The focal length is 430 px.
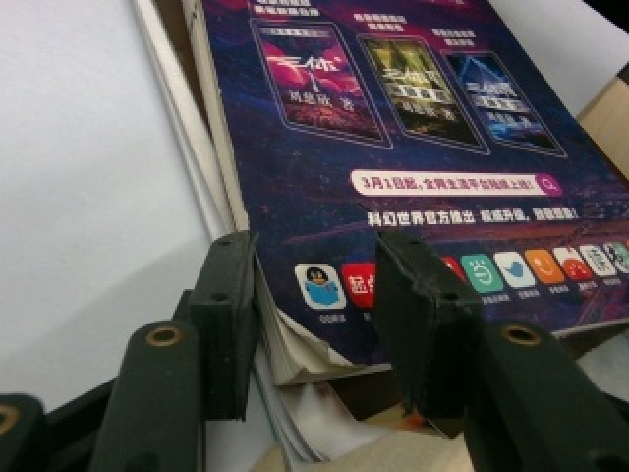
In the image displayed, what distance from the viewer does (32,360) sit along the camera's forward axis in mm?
90

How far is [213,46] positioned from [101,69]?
44 mm

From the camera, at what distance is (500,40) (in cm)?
24.1

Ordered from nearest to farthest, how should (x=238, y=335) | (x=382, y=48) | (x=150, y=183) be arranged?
(x=238, y=335) < (x=150, y=183) < (x=382, y=48)

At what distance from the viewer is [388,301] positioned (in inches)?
3.70

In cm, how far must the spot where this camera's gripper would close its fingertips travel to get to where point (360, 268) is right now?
1.4

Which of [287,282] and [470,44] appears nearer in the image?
[287,282]

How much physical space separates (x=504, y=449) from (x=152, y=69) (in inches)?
6.07

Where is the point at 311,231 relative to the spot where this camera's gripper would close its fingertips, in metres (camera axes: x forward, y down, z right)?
(0.008, -0.009, -0.001)

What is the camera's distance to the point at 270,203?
0.12 m

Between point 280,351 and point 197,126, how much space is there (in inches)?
3.21

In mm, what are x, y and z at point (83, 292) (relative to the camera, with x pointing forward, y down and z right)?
(102, 14, -58)

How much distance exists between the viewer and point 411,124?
17.9 cm

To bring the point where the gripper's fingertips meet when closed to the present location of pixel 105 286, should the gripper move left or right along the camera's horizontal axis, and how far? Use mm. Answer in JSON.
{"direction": "left", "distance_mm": 54}

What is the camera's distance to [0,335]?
9.1 cm

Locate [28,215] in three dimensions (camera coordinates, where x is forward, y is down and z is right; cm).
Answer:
(10.7, -0.5, -7.6)

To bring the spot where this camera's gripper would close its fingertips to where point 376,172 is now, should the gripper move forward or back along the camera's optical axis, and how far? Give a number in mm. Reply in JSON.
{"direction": "forward", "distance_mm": 42}

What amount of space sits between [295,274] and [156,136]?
0.228ft

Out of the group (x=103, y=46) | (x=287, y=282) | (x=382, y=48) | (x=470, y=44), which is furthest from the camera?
(x=470, y=44)

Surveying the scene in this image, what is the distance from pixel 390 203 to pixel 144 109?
0.09 metres

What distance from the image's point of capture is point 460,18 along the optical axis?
0.787 ft

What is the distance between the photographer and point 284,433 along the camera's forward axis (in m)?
0.09

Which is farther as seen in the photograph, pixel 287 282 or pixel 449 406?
pixel 287 282

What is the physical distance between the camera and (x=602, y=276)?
16.7 cm

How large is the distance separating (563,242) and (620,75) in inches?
10.86

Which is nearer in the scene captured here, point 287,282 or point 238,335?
point 238,335

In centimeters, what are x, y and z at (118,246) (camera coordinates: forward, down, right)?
(11.2, 0.3, -5.3)
